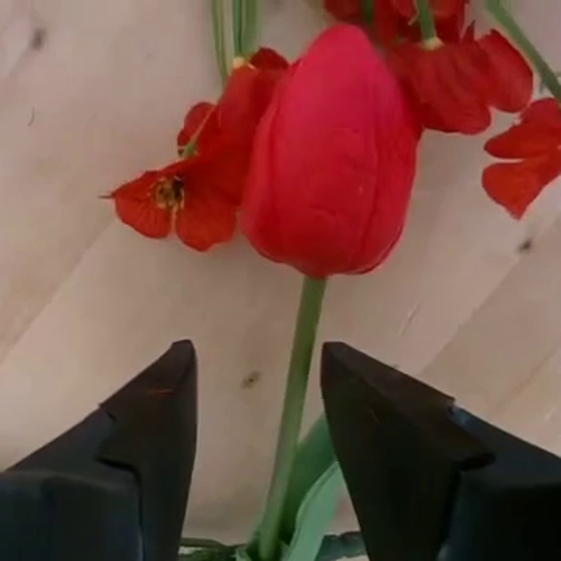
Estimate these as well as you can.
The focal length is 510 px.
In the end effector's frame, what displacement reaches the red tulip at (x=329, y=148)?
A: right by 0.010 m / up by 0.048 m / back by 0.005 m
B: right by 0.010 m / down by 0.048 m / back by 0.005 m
A: right by 0.010 m / up by 0.048 m / back by 0.005 m
